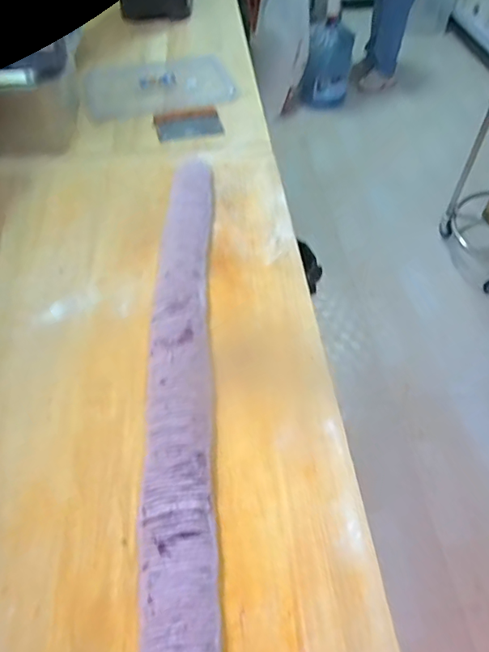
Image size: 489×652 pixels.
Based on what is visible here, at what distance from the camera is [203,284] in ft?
2.390

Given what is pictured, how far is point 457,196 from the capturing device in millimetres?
2009

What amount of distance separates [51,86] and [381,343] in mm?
1240

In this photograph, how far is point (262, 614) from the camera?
47.5 cm

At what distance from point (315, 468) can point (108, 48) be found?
4.312ft

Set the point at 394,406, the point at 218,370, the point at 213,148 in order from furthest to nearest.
the point at 394,406
the point at 213,148
the point at 218,370

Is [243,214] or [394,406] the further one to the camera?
[394,406]

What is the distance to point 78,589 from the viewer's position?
48.4cm

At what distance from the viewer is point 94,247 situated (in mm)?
802

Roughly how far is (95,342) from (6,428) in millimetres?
158

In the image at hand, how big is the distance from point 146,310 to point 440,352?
1.273 metres

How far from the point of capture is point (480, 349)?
1.685 meters

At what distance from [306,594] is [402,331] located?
1.372 meters

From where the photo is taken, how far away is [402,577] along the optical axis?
3.859 ft

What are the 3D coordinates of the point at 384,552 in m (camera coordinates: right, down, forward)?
(0.345, 0.560, 1.202)

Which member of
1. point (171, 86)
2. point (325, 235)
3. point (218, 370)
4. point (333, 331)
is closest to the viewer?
point (218, 370)

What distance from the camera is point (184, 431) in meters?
0.568

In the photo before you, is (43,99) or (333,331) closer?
(43,99)

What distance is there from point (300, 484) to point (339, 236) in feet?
5.026

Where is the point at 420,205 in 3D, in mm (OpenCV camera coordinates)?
(791, -540, 2186)

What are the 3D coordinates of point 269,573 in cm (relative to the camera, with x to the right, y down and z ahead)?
(2.5, 25.4, 49.8)

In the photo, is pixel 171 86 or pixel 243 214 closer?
pixel 243 214

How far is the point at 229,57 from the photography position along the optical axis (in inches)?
52.40
